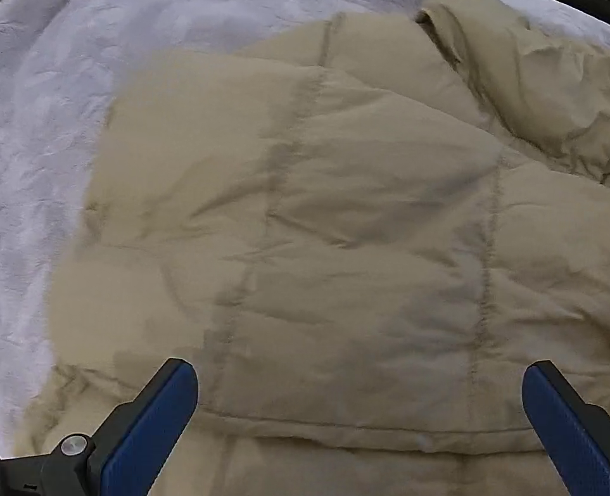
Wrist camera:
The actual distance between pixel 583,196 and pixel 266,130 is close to 16.8cm.
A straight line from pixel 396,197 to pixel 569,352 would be 10.7cm long.
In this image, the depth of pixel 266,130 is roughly 17.2cm.
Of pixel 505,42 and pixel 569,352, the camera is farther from pixel 505,42.
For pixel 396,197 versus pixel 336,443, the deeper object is pixel 396,197.
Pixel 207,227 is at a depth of 16.7cm.
